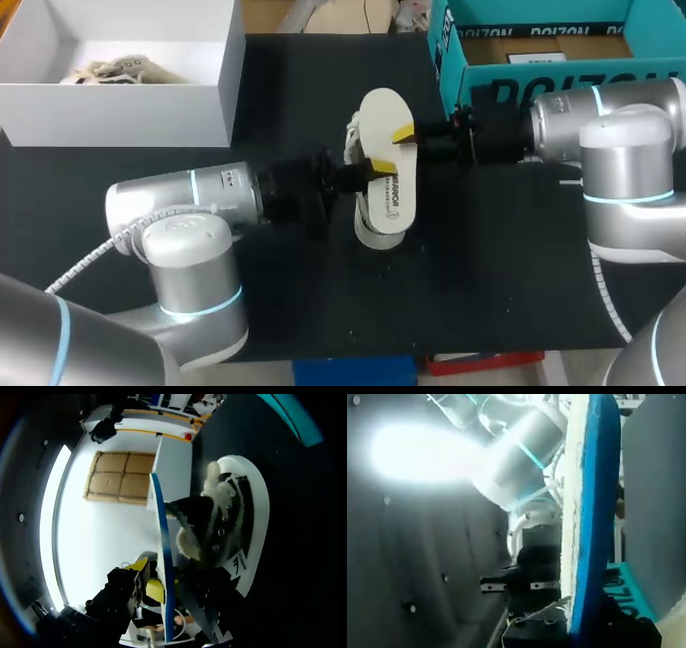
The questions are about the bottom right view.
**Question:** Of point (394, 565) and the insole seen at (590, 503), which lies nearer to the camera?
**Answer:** When point (394, 565) and the insole seen at (590, 503) are compared by distance to the camera, the closer is the insole seen at (590, 503).

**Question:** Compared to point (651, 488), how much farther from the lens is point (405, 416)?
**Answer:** The range offset of point (405, 416) beyond point (651, 488) is 2.35 metres.

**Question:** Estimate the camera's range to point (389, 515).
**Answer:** Point (389, 515) sits 2.67 metres from the camera.

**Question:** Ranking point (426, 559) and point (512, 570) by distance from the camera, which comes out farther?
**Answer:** As for point (426, 559) and point (512, 570), the farther away is point (426, 559).

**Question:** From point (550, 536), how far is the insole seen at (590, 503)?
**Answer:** The actual distance between point (550, 536) and the insole seen at (590, 503) is close to 0.18 metres.

